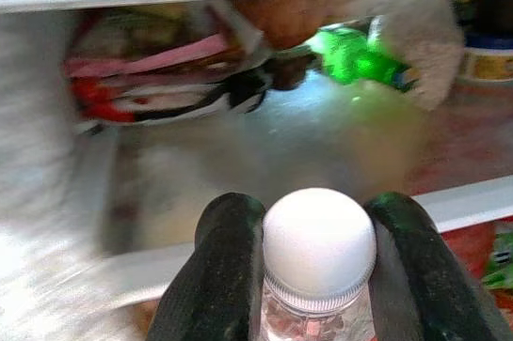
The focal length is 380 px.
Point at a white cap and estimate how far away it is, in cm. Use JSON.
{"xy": [319, 235], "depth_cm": 8.8}
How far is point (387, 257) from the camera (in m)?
0.080
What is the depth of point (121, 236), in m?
0.270
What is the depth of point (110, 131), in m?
0.372
